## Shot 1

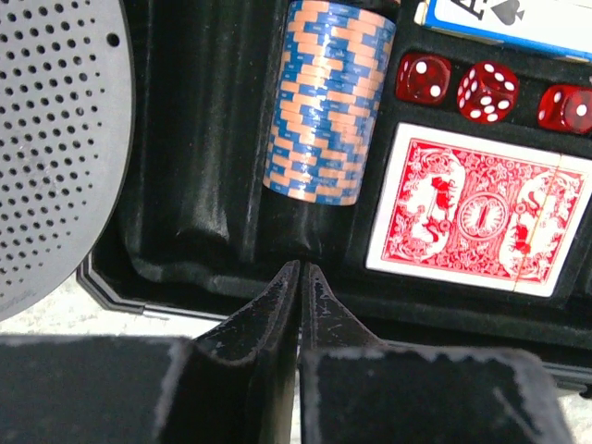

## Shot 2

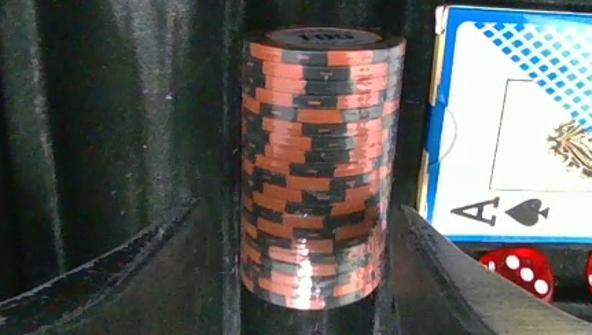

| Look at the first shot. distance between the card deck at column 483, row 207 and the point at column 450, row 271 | 1.3 inches |
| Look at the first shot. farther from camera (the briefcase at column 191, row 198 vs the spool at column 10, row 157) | the briefcase |
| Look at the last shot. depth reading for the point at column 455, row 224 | 6.5 inches |
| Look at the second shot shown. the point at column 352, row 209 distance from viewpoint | 5.7 inches |
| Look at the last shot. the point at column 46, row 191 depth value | 5.9 inches |
